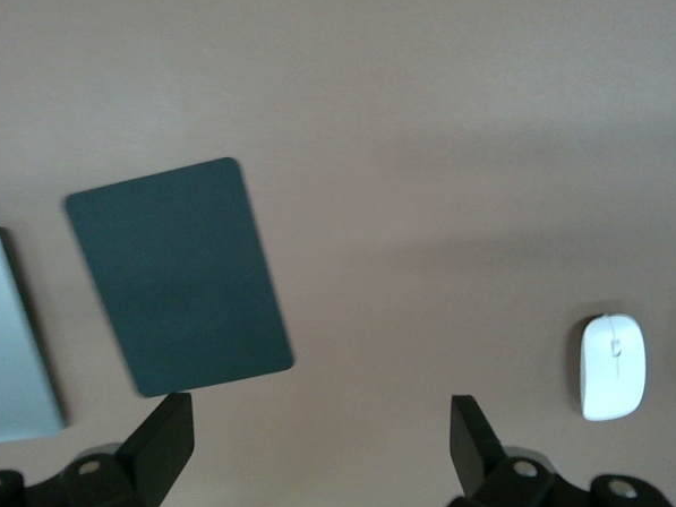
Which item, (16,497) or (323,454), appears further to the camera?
(323,454)

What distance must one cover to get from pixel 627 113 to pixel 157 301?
452 millimetres

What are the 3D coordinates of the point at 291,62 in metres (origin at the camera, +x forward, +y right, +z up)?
(0.362, -0.038, 0.157)

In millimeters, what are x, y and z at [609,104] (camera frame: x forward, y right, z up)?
(368, 234, 128)

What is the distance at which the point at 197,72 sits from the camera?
364 millimetres

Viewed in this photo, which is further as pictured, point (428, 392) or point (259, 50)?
point (428, 392)

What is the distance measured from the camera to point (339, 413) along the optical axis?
1.453 feet

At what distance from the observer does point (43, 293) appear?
412mm

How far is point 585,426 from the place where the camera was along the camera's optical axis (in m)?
0.447

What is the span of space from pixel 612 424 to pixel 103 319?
522 mm

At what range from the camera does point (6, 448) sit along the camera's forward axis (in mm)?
455

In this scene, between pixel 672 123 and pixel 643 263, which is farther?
pixel 643 263

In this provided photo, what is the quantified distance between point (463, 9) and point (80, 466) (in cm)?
38.6

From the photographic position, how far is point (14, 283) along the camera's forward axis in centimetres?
40.2

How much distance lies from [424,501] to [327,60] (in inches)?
17.86

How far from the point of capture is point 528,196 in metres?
0.387

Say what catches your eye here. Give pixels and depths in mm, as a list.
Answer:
- mouse (612,367): 407 mm

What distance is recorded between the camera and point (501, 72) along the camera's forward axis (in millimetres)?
362
